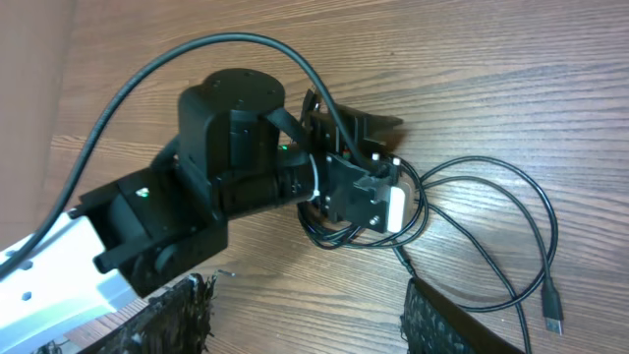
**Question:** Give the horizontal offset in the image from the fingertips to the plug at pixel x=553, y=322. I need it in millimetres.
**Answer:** Right 225 mm

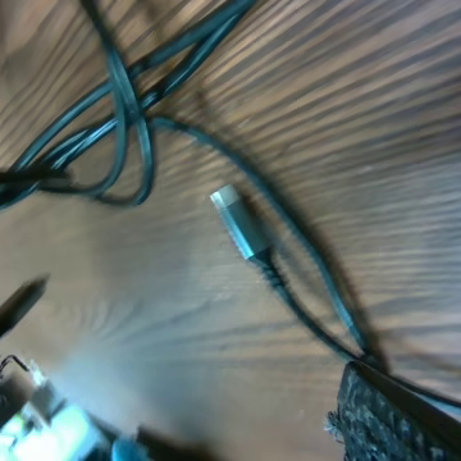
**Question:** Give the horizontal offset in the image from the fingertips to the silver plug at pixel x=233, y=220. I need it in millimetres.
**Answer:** Right 24 mm

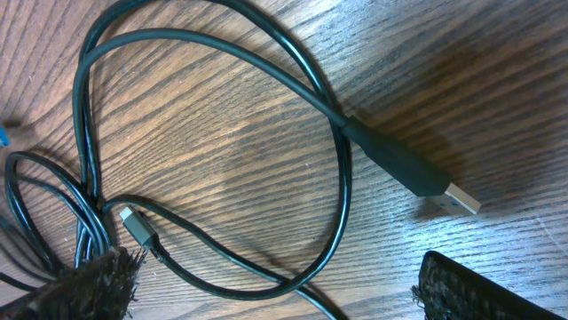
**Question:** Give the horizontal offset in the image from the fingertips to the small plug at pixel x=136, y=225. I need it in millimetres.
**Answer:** Left 88 mm

